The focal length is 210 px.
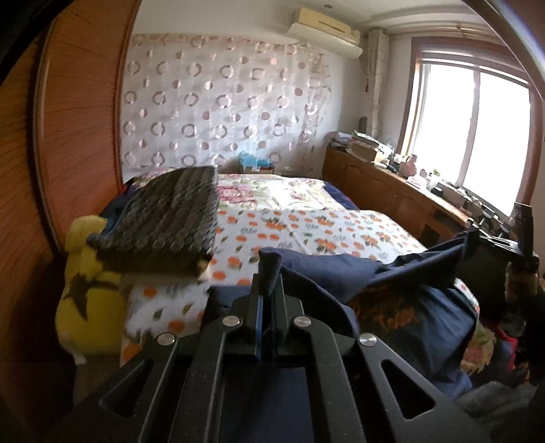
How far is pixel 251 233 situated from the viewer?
40.3 centimetres

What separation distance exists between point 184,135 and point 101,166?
1.188 meters

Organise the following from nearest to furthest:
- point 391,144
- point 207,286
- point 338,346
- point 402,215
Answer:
point 338,346 → point 207,286 → point 402,215 → point 391,144

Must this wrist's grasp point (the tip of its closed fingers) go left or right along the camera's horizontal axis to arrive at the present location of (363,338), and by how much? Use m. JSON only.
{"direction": "right", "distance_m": 0.034}

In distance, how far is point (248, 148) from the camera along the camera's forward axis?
2044mm

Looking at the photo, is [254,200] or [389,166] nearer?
[254,200]

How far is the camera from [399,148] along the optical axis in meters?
1.741

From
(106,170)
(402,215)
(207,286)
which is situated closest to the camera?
(207,286)

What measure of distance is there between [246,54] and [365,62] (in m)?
1.407

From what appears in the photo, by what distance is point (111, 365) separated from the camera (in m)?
0.229

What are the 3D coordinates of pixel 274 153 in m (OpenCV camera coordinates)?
(0.086, -0.821, 2.146)

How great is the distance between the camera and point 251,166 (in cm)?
195.3

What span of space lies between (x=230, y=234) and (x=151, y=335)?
23.6cm

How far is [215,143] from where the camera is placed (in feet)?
6.301

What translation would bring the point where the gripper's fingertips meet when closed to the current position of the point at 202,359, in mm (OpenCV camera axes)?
(-19, 4, -77)

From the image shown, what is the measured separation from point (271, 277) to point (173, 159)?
211.9 cm

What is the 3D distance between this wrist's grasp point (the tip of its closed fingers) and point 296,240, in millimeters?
283

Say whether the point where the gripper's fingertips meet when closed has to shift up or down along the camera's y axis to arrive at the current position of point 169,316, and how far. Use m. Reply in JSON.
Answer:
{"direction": "down", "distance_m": 0.067}

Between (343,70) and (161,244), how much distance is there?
2575 millimetres

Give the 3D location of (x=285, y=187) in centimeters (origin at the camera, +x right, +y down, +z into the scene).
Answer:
(13.3, -29.4, 140.6)

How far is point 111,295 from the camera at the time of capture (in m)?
0.304

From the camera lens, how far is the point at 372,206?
1.757m

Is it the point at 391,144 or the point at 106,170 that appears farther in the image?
the point at 391,144

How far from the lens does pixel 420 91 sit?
134.1 centimetres

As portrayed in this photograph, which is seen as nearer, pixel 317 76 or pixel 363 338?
pixel 363 338

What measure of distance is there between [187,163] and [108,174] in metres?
1.138

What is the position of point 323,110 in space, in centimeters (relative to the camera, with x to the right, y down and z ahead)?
(63.6, -132.3, 200.5)
